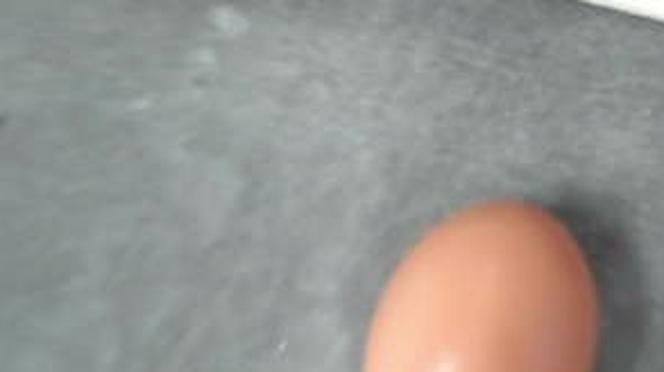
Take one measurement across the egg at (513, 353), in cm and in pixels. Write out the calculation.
Real span ≈ 4.4 cm
Edge pixels: (365, 353), (594, 353)
Span in the image = 594 − 365 = 229 px
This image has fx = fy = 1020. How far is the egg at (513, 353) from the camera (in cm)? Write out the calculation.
Depth = focal length × real span / span in the image = 1020 × 4.4 / 229 = 19.6 cm
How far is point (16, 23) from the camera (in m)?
0.279
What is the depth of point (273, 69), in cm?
25.3
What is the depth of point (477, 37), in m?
0.240
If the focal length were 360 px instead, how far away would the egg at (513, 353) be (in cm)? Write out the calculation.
Depth = focal length × real span / span in the image = 360 × 4.4 / 229 = 6.9 cm
